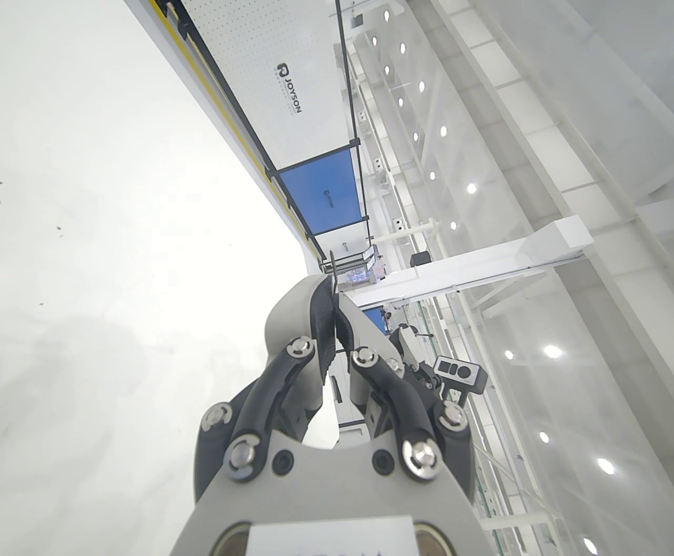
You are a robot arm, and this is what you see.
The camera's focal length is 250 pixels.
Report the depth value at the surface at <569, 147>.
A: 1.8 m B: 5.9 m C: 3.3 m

C

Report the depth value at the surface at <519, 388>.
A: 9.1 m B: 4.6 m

B

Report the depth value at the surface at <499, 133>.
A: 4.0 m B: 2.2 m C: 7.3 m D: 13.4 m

A

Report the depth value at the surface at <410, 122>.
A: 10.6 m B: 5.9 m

B

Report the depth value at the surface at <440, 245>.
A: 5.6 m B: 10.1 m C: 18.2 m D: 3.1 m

A

